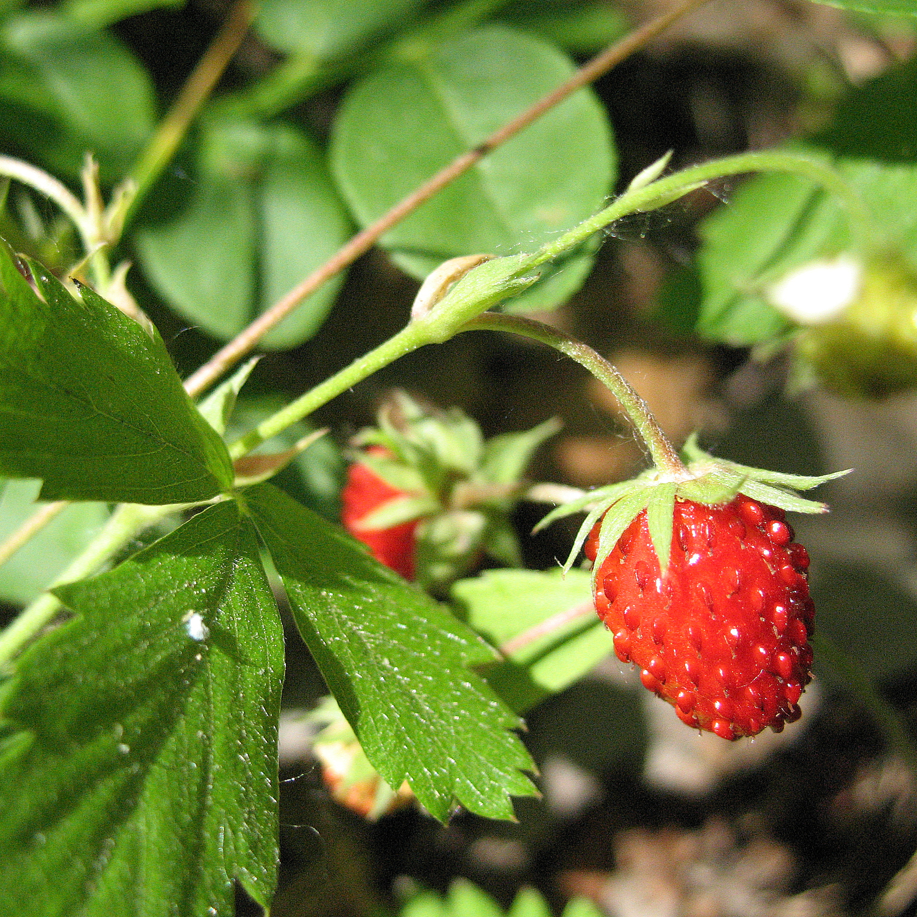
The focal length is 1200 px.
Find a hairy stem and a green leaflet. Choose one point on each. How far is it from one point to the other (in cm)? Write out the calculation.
Hairy stem: pixel (602, 375), depth: about 6.5 cm
Green leaflet: pixel (395, 665), depth: about 6.7 cm
Offset across the image: about 1.9 cm
Depth offset = 6.7 - 6.5 = 0.2 cm
Distance = sqrt(offset across the image^2 + depth offset^2) = sqrt(1.9^2 + 0.2^2) = 1.9 cm
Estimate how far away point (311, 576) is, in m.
0.066
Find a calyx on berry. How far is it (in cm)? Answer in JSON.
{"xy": [686, 488], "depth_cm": 6.4}
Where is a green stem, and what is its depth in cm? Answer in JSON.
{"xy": [698, 180], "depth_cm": 6.6}
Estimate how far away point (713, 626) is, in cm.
6.1
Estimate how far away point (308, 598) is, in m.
0.066
